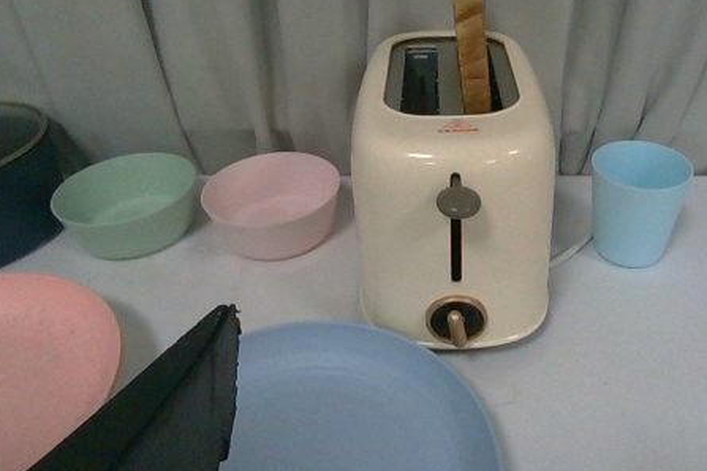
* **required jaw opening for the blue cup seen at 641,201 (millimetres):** 66
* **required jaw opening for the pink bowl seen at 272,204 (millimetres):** 113
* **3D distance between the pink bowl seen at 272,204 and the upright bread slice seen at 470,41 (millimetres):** 273
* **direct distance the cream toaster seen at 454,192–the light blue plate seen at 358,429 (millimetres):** 158
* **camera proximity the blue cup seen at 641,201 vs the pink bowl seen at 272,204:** blue cup
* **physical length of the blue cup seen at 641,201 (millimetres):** 103
